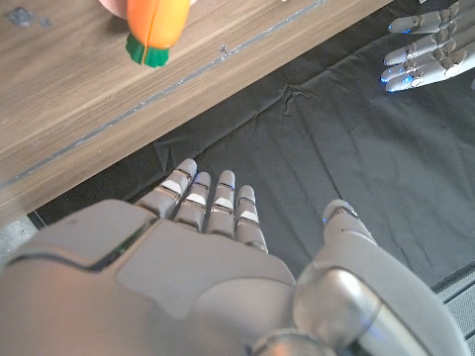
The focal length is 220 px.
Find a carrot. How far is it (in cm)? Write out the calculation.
Location: (156, 24)
Endpoints: (130, 33), (180, 34)
Size in pixels = √((180 - 130)² + (34 - 33)²) = 50 px
True size ≈ 3.4 cm
Distance = focal length · true size / size in pixels = 220 · 3.4 / 50 = 15.0 cm
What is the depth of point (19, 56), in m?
0.16
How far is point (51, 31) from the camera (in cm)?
15.3
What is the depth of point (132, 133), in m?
0.44
